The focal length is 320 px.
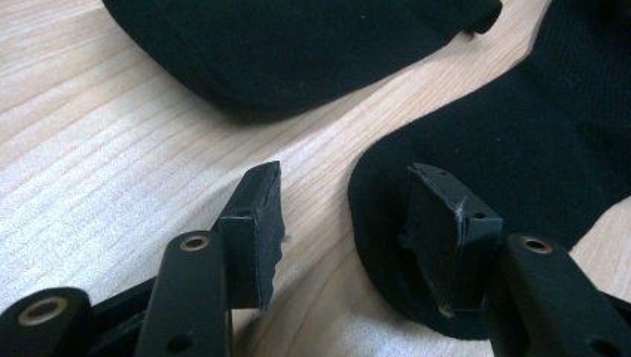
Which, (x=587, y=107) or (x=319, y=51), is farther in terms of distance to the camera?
(x=587, y=107)

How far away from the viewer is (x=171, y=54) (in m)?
0.116

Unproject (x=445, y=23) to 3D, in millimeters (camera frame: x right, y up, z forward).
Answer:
(67, 80, 165)

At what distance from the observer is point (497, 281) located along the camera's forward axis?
70mm

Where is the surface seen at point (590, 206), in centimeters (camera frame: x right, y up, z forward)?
(12.6, -1.2, 14.7)

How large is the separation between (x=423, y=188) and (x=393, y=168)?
0.120ft

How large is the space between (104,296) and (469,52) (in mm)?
193

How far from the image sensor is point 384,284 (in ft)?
0.357

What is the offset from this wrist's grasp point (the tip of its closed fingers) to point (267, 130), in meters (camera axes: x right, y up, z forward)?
(-0.028, 0.026, 0.010)

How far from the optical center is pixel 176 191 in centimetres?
10.6

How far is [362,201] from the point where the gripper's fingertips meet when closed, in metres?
0.009

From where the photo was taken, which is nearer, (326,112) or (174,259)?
(174,259)

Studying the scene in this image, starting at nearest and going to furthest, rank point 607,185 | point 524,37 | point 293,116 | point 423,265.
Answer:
point 423,265
point 293,116
point 607,185
point 524,37

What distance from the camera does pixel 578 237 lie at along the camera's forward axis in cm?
13.9

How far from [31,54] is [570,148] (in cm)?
23.1

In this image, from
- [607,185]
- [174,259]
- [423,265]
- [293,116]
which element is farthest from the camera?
[607,185]

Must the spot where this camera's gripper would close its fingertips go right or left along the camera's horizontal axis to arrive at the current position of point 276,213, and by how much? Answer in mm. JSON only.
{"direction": "left", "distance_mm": 20}

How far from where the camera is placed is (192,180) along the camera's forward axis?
0.108 meters

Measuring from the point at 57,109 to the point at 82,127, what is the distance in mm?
11

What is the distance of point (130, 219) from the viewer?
99mm

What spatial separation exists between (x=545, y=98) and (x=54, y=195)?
0.709 ft

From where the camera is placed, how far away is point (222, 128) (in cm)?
11.9

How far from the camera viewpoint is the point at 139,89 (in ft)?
0.383

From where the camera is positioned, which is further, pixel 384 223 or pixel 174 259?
pixel 384 223

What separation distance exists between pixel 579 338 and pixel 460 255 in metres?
0.027

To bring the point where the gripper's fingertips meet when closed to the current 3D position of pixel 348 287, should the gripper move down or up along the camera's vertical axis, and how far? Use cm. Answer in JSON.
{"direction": "down", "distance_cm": 2.9}

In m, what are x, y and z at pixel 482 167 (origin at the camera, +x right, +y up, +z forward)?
(0.072, 0.005, 0.139)
